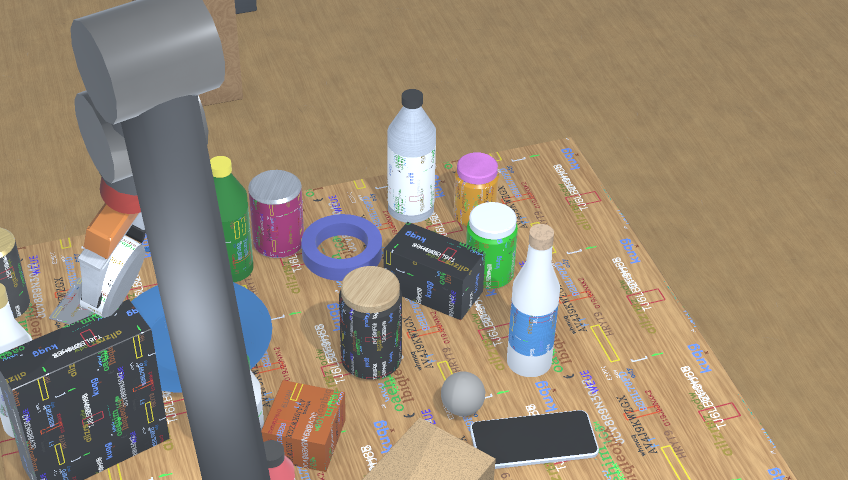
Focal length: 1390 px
the jar at (370, 322) depth (meters) = 1.75
true distance the ball at (463, 393) to the jar at (370, 322) (meters) = 0.15
the can at (276, 213) z distance from camera (meters) = 1.94
the box at (436, 269) ↔ the can at (276, 213) distance (meters) = 0.24
which nearer the surface at (398, 341) or the surface at (40, 102) = surface at (398, 341)
the ball at (463, 393) z-depth (meters) = 1.75
the surface at (702, 178) distance from the surface at (145, 314) (meters) = 1.79
spatial distance the surface at (159, 401) to the surface at (760, 114) (meters) = 2.23
